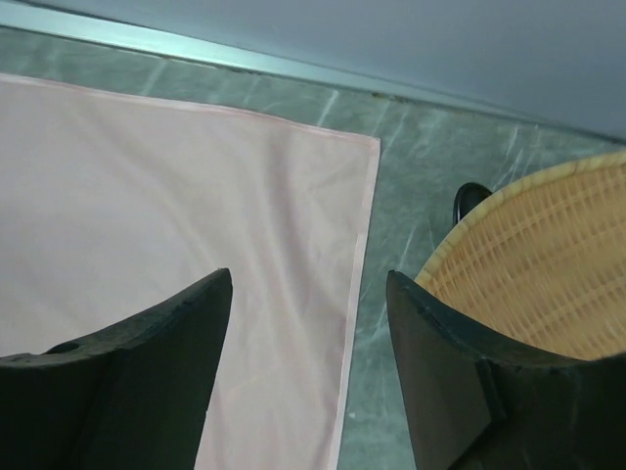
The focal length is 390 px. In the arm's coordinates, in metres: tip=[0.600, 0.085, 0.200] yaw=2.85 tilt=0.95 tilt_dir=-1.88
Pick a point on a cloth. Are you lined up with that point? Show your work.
Cloth: pixel (133, 195)
Going straight down, the gripper lands at: (310, 270)
Offset right in the picture ≈ -0.149 m
Offset up in the picture ≈ 0.063 m
Picture right, in the arm's axes = (cos(yaw), sin(yaw)) = (cos(2.85), sin(2.85)) = (-0.958, 0.287)
Picture up, in the arm's axes = (-sin(yaw), cos(yaw)) = (-0.287, -0.958)
Move = offset right · picture right + offset up · picture up = -0.149 · (-0.958, 0.287) + 0.063 · (-0.287, -0.958) = (0.125, -0.103) m
Goal = tip + move = (0.600, 0.085) + (0.125, -0.103) = (0.725, -0.018) m
Length of the move = √(0.125² + (-0.103)²) = 0.162 m
Lined up (within 0.02 m)? 0.162 ≥ 0.02, so no
